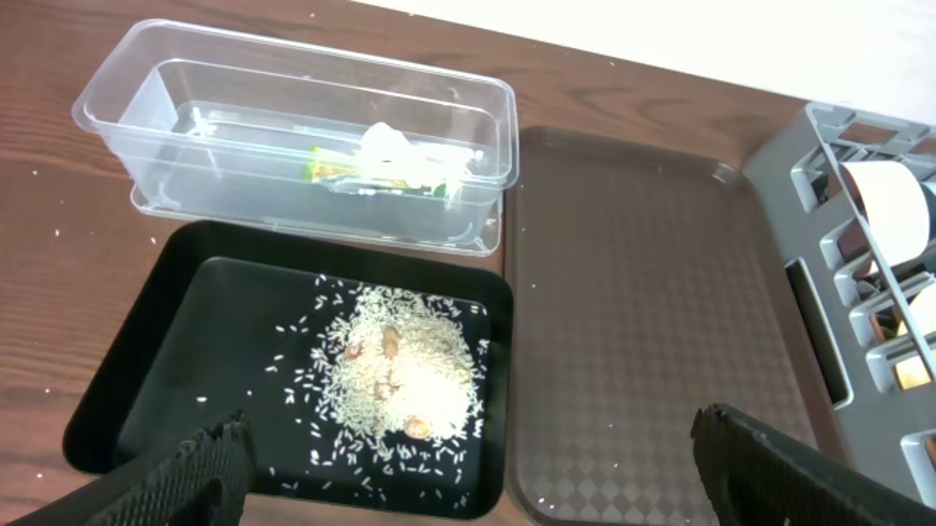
(1) Please work out how wide the black tray at 236,284 is.
[a] 187 mm
[b] 686 mm
[c] 358 mm
Solution: a
(2) The black tray at 236,284 length?
[a] 273 mm
[b] 130 mm
Solution: a
(3) Distance of the black tray at 236,284 from the lens?
[a] 778 mm
[b] 388 mm
Solution: b
